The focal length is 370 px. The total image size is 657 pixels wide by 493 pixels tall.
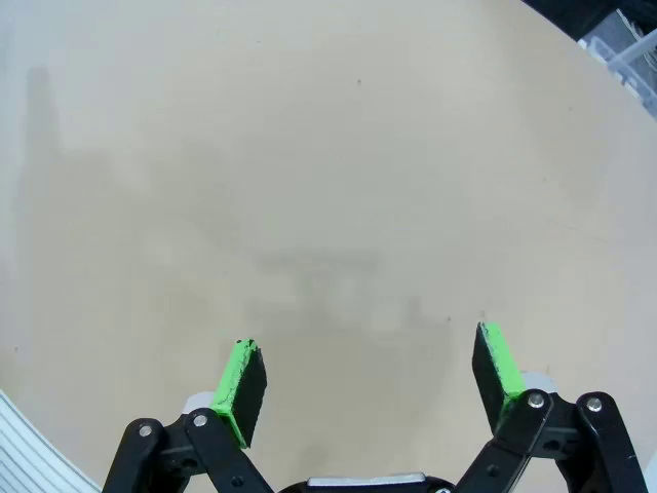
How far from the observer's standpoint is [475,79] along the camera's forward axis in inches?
11.11

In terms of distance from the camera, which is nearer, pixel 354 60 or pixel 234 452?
pixel 234 452

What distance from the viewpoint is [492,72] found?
284 millimetres

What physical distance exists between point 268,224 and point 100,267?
14.3 cm

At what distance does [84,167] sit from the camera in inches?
10.98

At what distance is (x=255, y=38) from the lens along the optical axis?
0.297 metres

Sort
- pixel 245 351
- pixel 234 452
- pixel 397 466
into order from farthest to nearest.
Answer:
pixel 397 466, pixel 245 351, pixel 234 452

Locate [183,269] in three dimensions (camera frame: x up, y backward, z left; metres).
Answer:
(-0.009, -0.262, 0.102)

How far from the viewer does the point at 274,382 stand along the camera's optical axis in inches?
9.78

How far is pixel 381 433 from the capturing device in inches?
9.56

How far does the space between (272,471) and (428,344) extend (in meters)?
0.146

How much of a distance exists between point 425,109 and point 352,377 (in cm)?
21.3

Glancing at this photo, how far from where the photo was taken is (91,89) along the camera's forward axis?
11.57 inches

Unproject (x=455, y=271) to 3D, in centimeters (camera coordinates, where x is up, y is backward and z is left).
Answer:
(-1.0, -25.9, -9.6)

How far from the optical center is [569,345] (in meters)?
0.249

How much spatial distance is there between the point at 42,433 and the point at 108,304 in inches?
5.76

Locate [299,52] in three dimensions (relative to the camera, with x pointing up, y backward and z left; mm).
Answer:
(177, -292, 20)

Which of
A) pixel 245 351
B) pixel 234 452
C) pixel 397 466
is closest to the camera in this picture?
pixel 234 452

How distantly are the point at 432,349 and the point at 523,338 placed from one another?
0.241 ft

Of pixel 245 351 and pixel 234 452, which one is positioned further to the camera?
pixel 245 351

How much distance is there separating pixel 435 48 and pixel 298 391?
1.001ft

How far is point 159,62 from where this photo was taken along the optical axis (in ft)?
0.971
